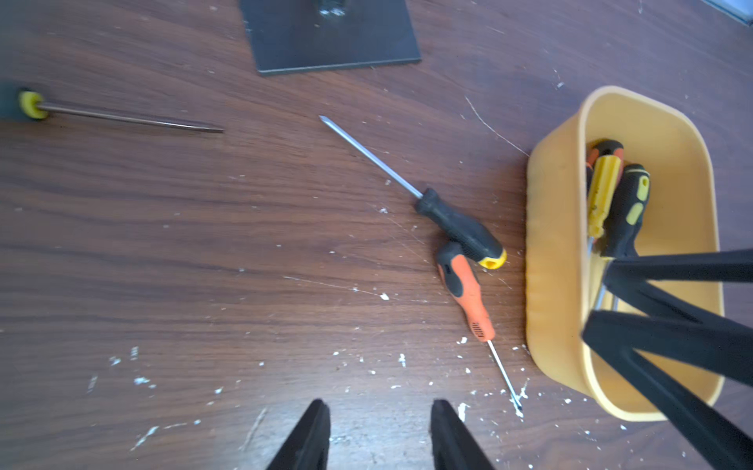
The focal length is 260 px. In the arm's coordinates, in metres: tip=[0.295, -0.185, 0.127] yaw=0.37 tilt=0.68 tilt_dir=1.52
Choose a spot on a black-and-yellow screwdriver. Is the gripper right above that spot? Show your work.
Black-and-yellow screwdriver: pixel (464, 229)
Going straight down, the gripper lands at: (331, 346)
Error right in the image: about 0.103 m
Error up in the image: about 0.086 m
Image right, in the arm's axes = (cos(yaw), sin(yaw)) = (cos(0.37), sin(0.37)) = (0.932, 0.362)
Image up, in the arm's axes = (-sin(yaw), cos(yaw)) = (-0.362, 0.932)
Move = error right * image right + error up * image up = 0.103 * (0.932, 0.362) + 0.086 * (-0.362, 0.932) = (0.065, 0.117) m
Target = tip + move = (0.295, -0.185) + (0.065, 0.117) = (0.360, -0.068) m
Length of the move = sqrt(0.065^2 + 0.117^2) = 0.134 m
Lined up (within 0.02 m)? 0.134 >= 0.02, so no
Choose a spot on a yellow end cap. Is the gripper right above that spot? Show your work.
Yellow end cap: pixel (492, 263)
Going straight down, the gripper lands at: (331, 346)
Error right in the image: about 0.133 m
Error up in the image: about 0.060 m
Image right, in the arm's axes = (cos(yaw), sin(yaw)) = (cos(0.37), sin(0.37)) = (0.932, 0.362)
Image up, in the arm's axes = (-sin(yaw), cos(yaw)) = (-0.362, 0.932)
Move = error right * image right + error up * image up = 0.133 * (0.932, 0.362) + 0.060 * (-0.362, 0.932) = (0.102, 0.104) m
Target = tip + move = (0.295, -0.185) + (0.102, 0.104) = (0.397, -0.081) m
Length of the move = sqrt(0.102^2 + 0.104^2) = 0.146 m
Lined up (within 0.02 m)? 0.146 >= 0.02, so no
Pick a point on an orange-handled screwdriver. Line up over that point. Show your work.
Orange-handled screwdriver: pixel (459, 278)
Going straight down, the gripper lands at: (331, 346)
Error right in the image: about 0.097 m
Error up in the image: about 0.048 m
Image right, in the arm's axes = (cos(yaw), sin(yaw)) = (cos(0.37), sin(0.37)) = (0.932, 0.362)
Image up, in the arm's axes = (-sin(yaw), cos(yaw)) = (-0.362, 0.932)
Move = error right * image right + error up * image up = 0.097 * (0.932, 0.362) + 0.048 * (-0.362, 0.932) = (0.073, 0.080) m
Target = tip + move = (0.295, -0.185) + (0.073, 0.080) = (0.368, -0.105) m
Length of the move = sqrt(0.073^2 + 0.080^2) = 0.108 m
Lined up before moving (within 0.02 m)? 0.108 >= 0.02, so no
